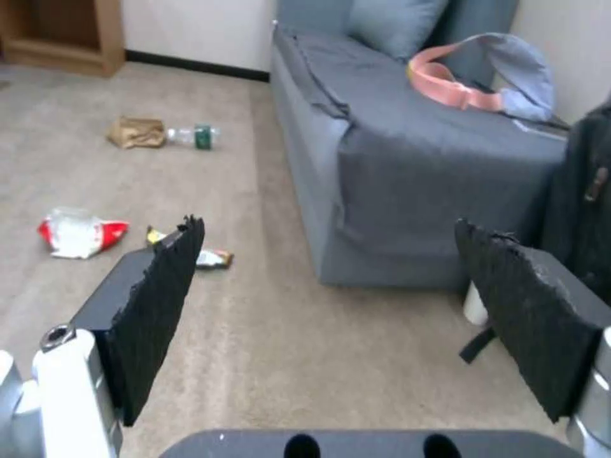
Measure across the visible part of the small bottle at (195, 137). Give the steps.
Actual span ≈ 17.9 cm
Edge pixels: (167, 137), (218, 137)
Apparent span = 218 − 167 = 51 px
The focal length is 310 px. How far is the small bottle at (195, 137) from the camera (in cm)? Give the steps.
Distance from the camera = focal length × actual span ÷ apparent span = 310 × 17.9 ÷ 51 = 108.8 cm
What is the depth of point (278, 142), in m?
1.302
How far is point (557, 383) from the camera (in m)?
0.082
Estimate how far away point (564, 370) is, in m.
0.080
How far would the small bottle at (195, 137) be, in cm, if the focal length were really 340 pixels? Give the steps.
Distance from the camera = focal length × actual span ÷ apparent span = 340 × 17.9 ÷ 51 = 119.3 cm
